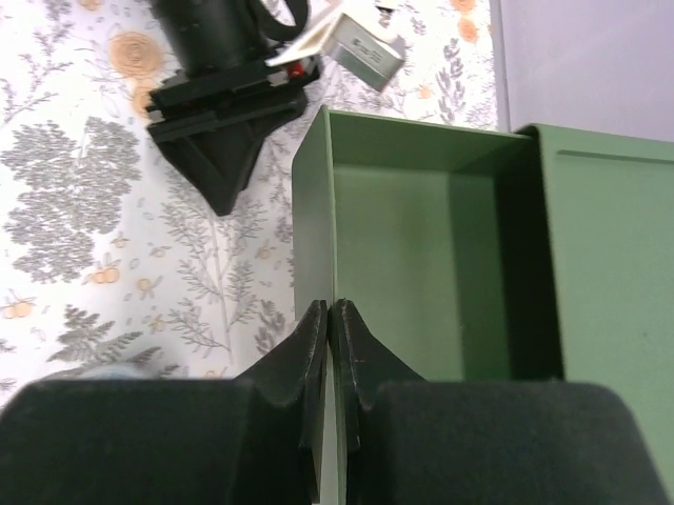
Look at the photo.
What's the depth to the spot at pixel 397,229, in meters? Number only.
0.228
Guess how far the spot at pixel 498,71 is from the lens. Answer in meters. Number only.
0.478
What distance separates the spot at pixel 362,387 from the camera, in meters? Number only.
0.074
